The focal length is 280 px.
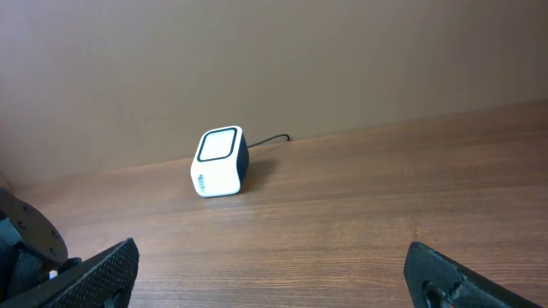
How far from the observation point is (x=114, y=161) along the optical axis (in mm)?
758

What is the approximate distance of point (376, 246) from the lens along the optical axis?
1.049ft

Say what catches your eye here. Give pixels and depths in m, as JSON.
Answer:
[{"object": "white scanner", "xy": [217, 162], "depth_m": 0.485}, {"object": "plain brown wall", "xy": [256, 59], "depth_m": 0.564}]

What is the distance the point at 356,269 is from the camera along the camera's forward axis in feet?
0.978

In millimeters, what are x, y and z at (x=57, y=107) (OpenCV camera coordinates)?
(-543, -116, 699)

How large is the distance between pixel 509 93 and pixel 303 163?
1.348 feet

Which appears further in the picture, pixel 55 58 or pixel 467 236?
pixel 55 58

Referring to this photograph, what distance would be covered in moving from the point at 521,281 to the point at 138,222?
52.7cm

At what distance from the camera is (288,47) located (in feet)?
1.779

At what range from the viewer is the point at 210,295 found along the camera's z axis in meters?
0.316

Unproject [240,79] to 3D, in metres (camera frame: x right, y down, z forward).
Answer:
(-0.066, -0.157, 0.589)

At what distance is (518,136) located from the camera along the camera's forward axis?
1.430ft

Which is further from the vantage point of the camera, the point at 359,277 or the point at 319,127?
the point at 319,127

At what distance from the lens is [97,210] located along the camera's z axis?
58.6 centimetres

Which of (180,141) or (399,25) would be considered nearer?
(399,25)

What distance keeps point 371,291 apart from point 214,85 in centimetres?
49.1

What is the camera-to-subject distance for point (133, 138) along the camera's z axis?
0.710m

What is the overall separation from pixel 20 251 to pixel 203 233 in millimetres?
255
